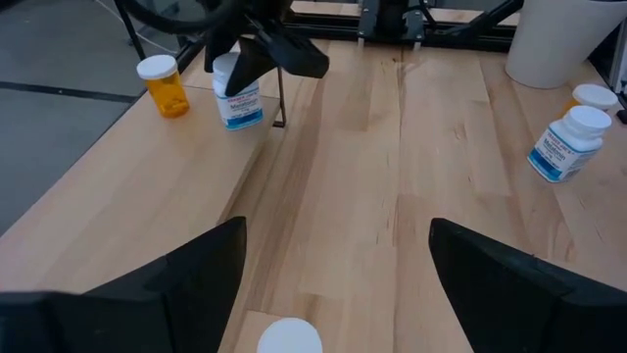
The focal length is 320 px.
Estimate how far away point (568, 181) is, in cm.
39.3
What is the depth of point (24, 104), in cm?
192.7
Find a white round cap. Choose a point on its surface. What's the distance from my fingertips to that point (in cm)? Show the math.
Where the fingertips would meet: pixel (344, 234), depth ≈ 11.0 cm
White round cap: pixel (290, 336), depth ≈ 22.2 cm
Ahead = object depth − fingertip depth = 22.2 − 11.0 = 11.2 cm
Right of the fingertips ≈ -2.8 cm
Down from the fingertips ≈ 9.1 cm
Total distance = √(ahead² + right² + down²) = √(11.2² + (-2.8)² + 9.1²) = 14.7 cm
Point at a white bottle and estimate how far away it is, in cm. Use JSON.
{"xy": [569, 143], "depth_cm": 35.2}
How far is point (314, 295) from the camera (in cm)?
30.6
